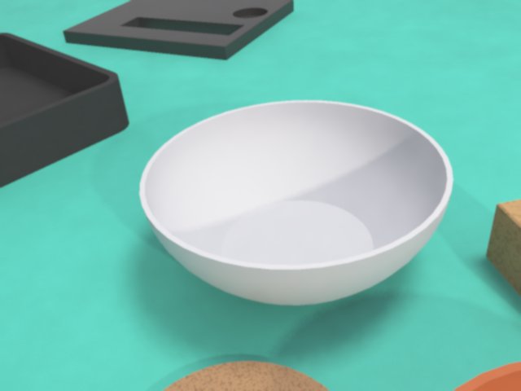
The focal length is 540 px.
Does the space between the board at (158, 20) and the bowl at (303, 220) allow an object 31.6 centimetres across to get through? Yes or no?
No.

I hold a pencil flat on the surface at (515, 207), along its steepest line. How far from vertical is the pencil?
Approx. 90 deg.

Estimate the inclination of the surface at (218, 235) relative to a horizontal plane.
Approx. 41 deg.

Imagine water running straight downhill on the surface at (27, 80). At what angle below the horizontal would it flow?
Approx. 0 deg.

